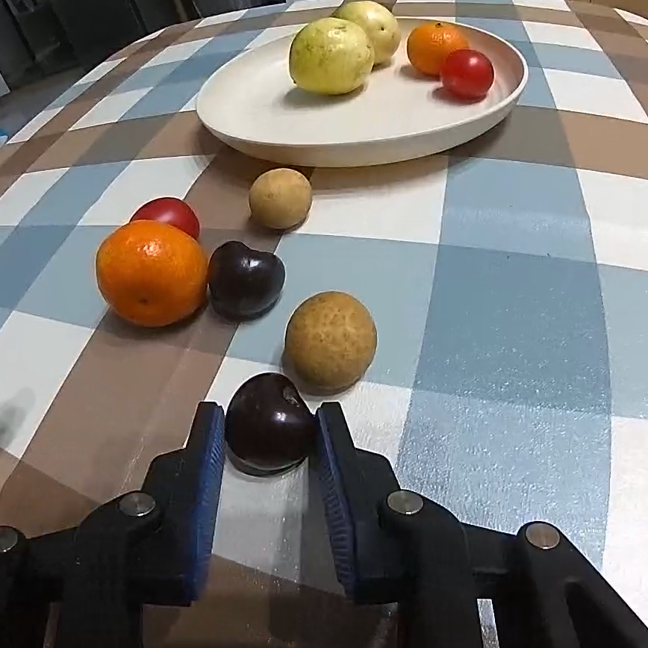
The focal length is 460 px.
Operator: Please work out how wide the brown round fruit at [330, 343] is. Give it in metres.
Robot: 0.026 meters.
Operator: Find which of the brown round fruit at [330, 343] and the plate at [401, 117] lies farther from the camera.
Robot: The plate.
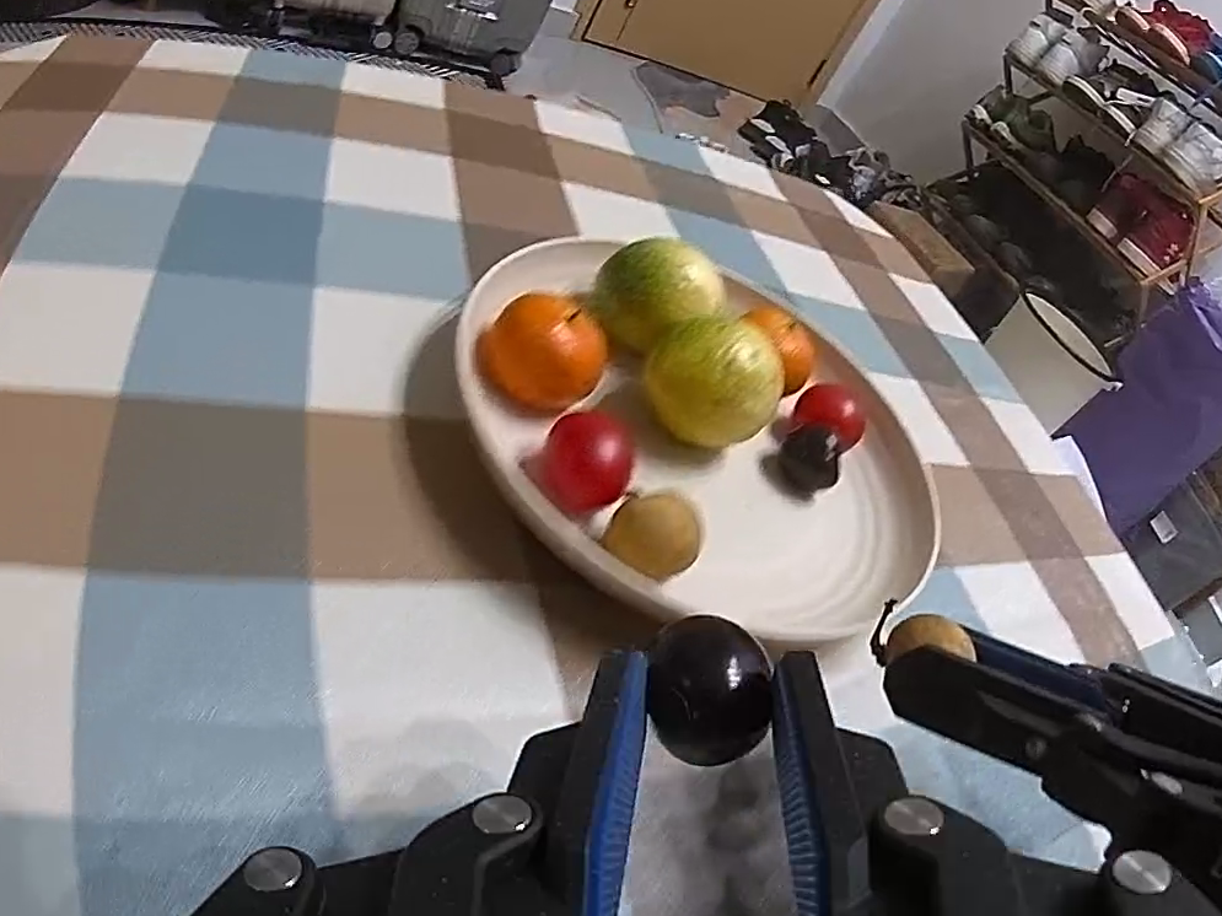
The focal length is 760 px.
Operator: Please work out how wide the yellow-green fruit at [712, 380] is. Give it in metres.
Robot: 0.051 meters.
